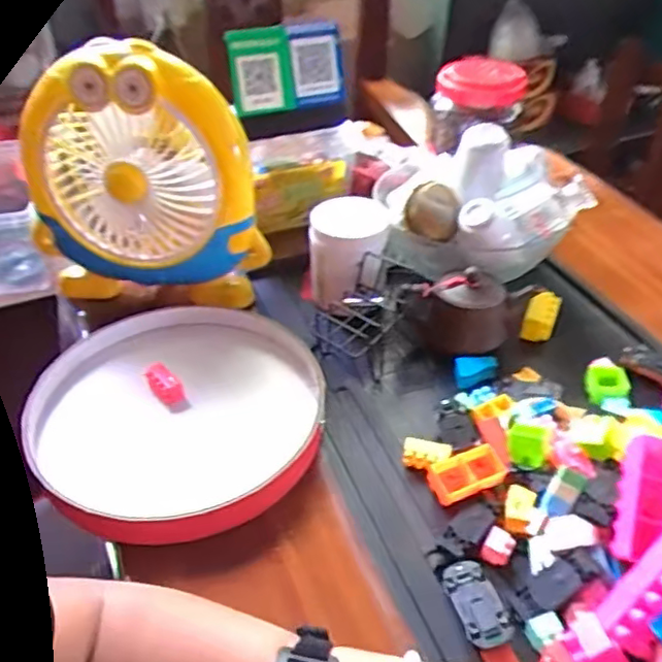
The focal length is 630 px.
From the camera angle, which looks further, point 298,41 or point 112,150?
point 298,41

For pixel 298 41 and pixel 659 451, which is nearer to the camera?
pixel 659 451

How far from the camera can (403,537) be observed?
0.529 m

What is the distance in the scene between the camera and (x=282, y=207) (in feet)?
2.643

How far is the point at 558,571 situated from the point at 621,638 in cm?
5.6

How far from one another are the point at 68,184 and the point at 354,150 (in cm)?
35.3

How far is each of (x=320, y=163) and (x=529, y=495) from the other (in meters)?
0.475

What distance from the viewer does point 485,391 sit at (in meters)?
0.627

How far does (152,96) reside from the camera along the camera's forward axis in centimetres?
55.6

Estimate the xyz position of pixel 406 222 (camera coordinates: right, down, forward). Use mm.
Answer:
(86, -123, 710)

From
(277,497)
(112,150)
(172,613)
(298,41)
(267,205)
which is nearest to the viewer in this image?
(172,613)

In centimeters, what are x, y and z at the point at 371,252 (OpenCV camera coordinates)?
(4.3, -8.3, 66.3)

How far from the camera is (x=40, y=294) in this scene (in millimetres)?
814

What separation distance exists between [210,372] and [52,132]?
0.287 meters

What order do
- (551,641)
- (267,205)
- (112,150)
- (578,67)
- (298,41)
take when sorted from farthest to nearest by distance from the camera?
1. (578,67)
2. (267,205)
3. (298,41)
4. (112,150)
5. (551,641)

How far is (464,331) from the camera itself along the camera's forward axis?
0.644m

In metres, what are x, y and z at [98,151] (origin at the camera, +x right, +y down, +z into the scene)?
(-0.236, -0.182, 0.637)

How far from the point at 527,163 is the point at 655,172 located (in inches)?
31.29

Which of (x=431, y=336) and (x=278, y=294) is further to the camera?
(x=278, y=294)

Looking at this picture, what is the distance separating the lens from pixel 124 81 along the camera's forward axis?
566 millimetres

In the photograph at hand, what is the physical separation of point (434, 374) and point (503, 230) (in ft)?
0.568

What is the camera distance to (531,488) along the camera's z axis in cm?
53.2

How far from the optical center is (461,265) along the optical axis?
2.243 feet
